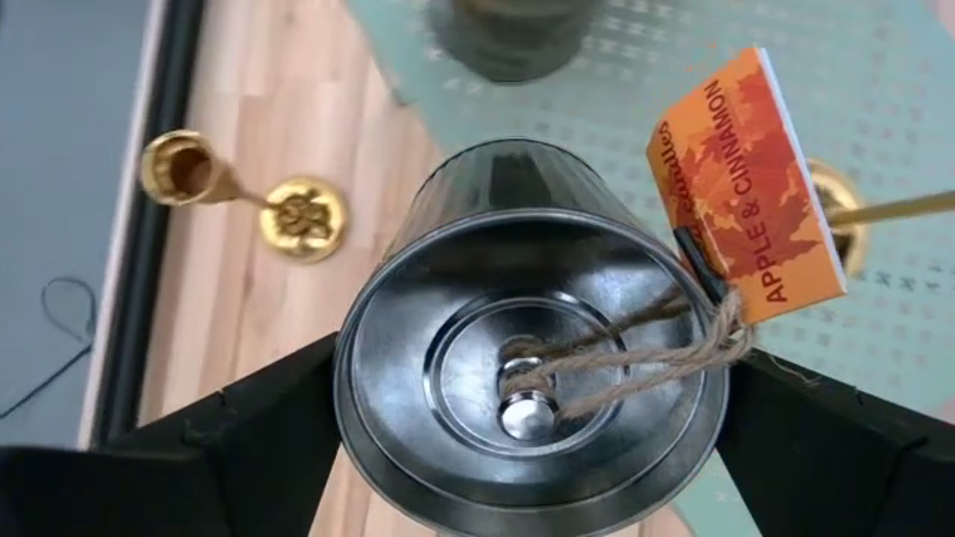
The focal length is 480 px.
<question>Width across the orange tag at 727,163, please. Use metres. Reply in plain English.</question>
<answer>In reality, the orange tag at 727,163 is 0.026m wide.</answer>
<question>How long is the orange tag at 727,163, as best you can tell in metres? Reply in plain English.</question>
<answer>At full length, the orange tag at 727,163 measures close to 0.045m.</answer>
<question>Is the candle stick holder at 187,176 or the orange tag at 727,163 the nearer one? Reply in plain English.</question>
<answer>In this photo, of the candle stick holder at 187,176 and the orange tag at 727,163, the one closer to the camera is the orange tag.</answer>
